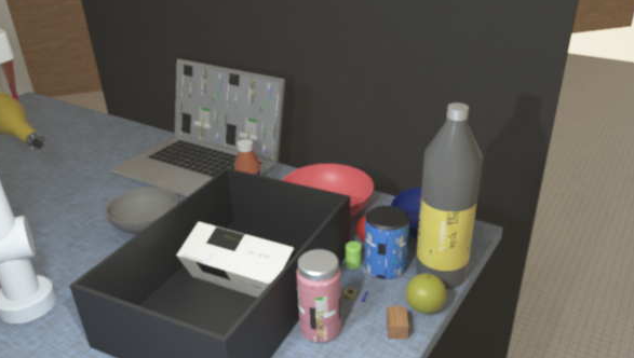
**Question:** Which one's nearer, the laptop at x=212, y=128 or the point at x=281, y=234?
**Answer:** the point at x=281, y=234

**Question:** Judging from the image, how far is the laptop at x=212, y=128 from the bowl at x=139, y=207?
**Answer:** 0.32 metres

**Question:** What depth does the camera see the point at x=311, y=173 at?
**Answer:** 1.21 metres

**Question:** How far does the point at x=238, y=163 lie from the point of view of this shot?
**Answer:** 1.12 metres

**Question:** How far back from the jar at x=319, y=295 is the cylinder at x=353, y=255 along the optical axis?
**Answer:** 0.18 metres

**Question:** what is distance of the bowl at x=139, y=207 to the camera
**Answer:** 1.17 metres

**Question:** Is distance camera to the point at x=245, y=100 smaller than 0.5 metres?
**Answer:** nope

